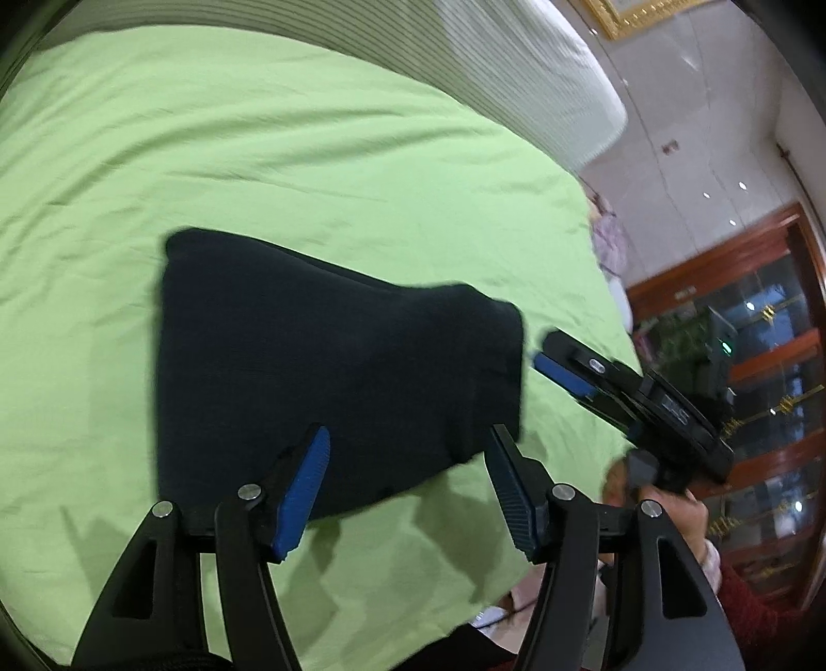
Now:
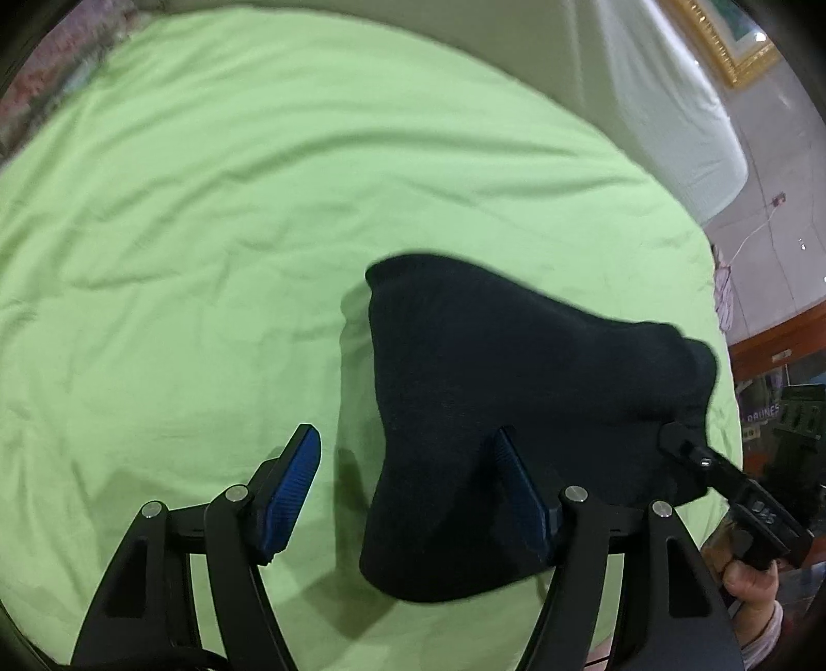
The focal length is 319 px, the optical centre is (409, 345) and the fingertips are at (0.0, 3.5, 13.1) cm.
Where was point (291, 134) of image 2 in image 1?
[101, 153]
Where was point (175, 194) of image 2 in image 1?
[18, 228]
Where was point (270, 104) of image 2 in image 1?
[89, 127]
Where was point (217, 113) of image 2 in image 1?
[50, 146]
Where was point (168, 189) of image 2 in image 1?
[14, 224]
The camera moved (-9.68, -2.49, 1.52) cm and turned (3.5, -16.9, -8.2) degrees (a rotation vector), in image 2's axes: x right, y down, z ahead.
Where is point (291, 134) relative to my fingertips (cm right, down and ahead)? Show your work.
Same point in image 1: (101, 153)
Lens distortion: too large to triangulate
Estimated depth ≈ 19.2 cm
Right of the camera ≈ -9.0 cm
Down from the camera ≈ -16.1 cm
From the fingertips = (right, down, depth) − fingertips = (-9.0, -16.1, 19.2) − (0.0, 3.5, 13.1) = (-9.0, -19.6, 6.1) cm
Between the fingers? no
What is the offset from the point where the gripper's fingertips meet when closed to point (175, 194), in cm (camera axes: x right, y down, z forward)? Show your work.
Same point in image 1: (18, 228)
Lens distortion: too large to triangulate
Estimated depth ≈ 14.9 cm
Right of the camera ≈ -15.4 cm
Down from the camera ≈ -9.9 cm
From the fingertips = (right, down, depth) − fingertips = (-15.4, -9.9, 14.9) − (0.0, 3.5, 13.1) = (-15.4, -13.4, 1.8) cm
Between the fingers? no
